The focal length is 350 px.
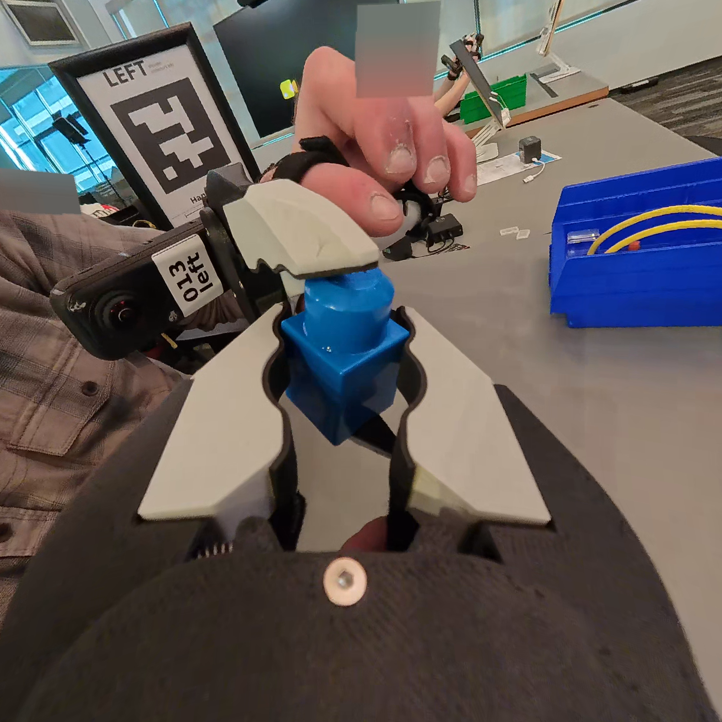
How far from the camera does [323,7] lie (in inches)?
107.94

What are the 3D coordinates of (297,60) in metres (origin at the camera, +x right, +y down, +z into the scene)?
(-0.596, -2.763, 3.022)

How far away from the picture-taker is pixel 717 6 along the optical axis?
3.23 metres

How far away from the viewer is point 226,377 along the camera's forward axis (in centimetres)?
9.2

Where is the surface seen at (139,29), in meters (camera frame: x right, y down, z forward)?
(-2.848, -4.245, 4.069)

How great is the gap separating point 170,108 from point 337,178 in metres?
0.70

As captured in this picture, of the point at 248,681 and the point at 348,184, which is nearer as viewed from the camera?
the point at 248,681

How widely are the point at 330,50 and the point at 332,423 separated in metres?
0.16

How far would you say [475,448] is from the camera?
7.7 centimetres

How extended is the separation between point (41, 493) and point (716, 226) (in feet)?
1.90

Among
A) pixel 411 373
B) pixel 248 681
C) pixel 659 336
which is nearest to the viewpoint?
pixel 248 681

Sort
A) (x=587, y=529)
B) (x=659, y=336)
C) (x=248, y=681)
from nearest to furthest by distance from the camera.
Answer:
(x=248, y=681) → (x=587, y=529) → (x=659, y=336)

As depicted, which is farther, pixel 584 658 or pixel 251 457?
pixel 251 457

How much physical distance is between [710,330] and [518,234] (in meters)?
0.46

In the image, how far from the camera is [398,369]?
0.11m

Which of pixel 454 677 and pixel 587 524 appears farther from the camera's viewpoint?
pixel 587 524

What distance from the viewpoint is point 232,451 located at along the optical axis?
0.07 metres

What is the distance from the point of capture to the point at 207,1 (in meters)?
3.85

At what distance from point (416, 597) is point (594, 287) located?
0.42 meters

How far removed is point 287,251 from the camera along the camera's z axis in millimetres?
96

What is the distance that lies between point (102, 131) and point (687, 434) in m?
0.86

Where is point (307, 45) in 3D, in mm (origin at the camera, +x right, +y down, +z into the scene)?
(-485, -2819, 2928)

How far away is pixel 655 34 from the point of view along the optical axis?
341.7 centimetres
